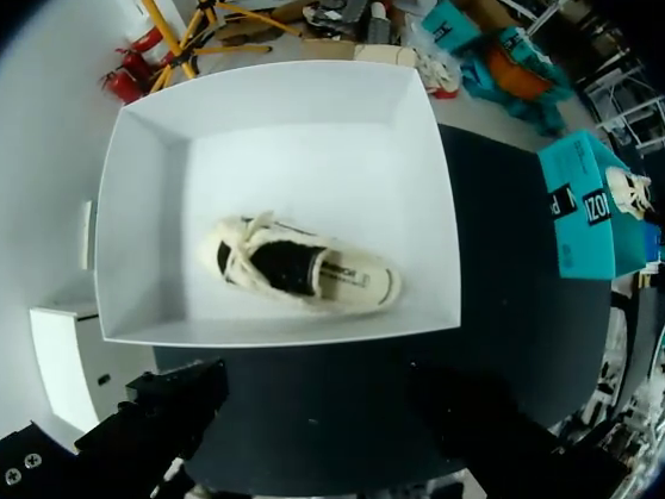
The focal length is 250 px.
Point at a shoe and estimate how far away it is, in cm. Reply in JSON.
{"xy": [269, 257], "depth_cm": 27.8}
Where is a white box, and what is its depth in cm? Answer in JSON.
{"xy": [328, 144], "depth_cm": 34.1}
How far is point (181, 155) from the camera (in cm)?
34.1
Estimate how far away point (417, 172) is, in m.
0.266
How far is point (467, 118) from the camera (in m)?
0.980
